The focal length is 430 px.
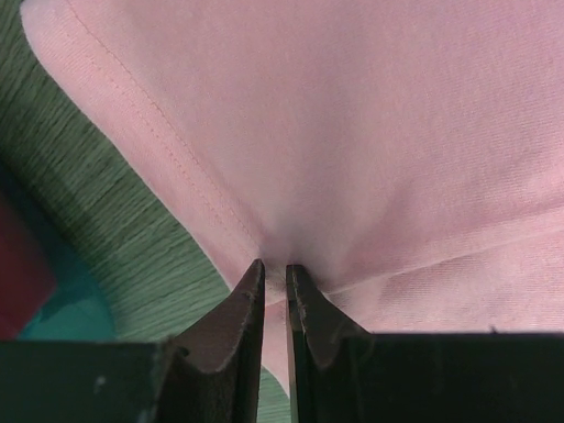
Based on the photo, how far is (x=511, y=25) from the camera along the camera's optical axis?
95 millimetres

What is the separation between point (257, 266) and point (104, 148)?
78 millimetres

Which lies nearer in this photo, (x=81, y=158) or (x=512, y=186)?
(x=512, y=186)

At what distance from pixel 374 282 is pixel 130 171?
0.101 m

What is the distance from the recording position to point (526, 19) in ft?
0.308

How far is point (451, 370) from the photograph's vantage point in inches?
1.26

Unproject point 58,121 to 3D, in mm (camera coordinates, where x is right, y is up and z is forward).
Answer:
(-89, 36, 173)

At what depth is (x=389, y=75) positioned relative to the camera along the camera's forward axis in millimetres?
111

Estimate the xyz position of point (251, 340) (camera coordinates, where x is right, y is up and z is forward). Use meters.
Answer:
(-0.006, -0.026, 0.089)

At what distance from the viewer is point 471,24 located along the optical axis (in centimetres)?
9.8

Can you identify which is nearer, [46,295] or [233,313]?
[233,313]

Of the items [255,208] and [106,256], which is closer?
[255,208]

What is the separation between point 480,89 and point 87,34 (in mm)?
122

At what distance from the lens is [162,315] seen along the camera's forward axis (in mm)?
205

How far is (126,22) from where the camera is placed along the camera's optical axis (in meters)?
0.135

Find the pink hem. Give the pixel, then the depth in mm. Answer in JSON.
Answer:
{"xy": [274, 269], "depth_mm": 158}

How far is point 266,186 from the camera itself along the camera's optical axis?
143 mm

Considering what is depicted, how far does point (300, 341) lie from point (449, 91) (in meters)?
0.071
